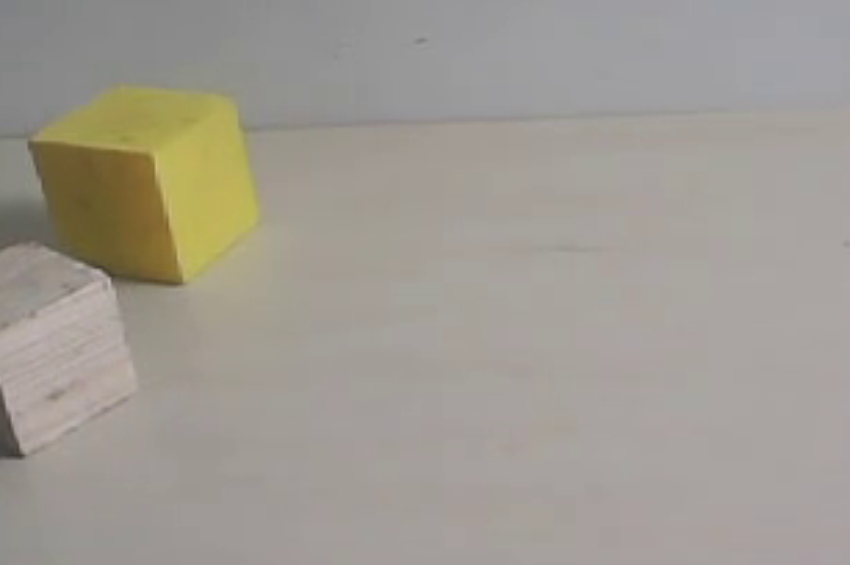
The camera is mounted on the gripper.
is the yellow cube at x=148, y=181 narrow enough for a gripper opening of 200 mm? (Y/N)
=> Y.
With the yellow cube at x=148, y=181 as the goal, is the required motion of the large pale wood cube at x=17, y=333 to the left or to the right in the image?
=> Right.
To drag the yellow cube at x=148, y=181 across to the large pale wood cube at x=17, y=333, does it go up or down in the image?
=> Down.
